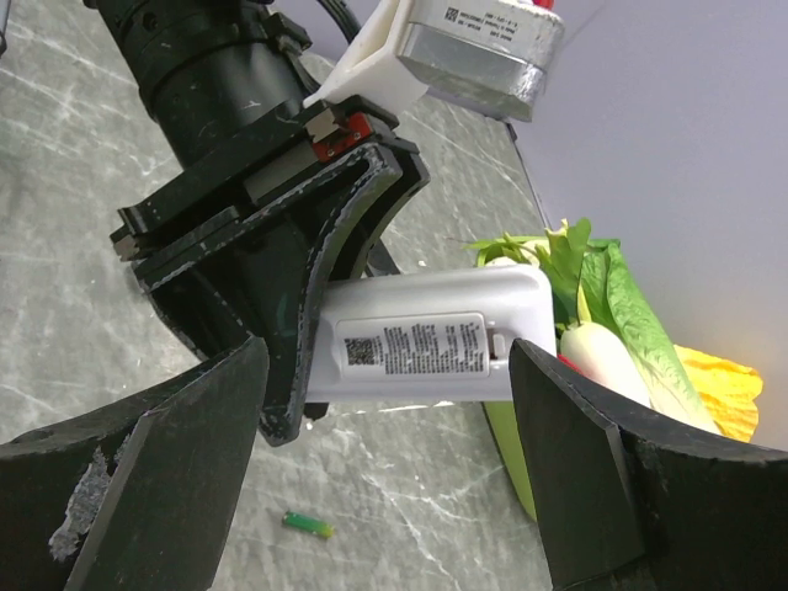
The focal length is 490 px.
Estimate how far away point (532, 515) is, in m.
0.511
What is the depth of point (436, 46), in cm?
13.4
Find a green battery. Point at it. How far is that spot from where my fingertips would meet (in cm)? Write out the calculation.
Where the fingertips would meet: pixel (385, 353), depth ~ 14.9 cm
Green battery: pixel (293, 520), depth ~ 39.0 cm
Ahead = object depth - fingertip depth = 39.0 - 14.9 = 24.1 cm
Right of the fingertips ~ -8.3 cm
Down from the fingertips ~ 16.6 cm
Distance = sqrt(ahead**2 + right**2 + down**2) = sqrt(24.1**2 + (-8.3)**2 + 16.6**2) = 30.4 cm
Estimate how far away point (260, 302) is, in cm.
17.7
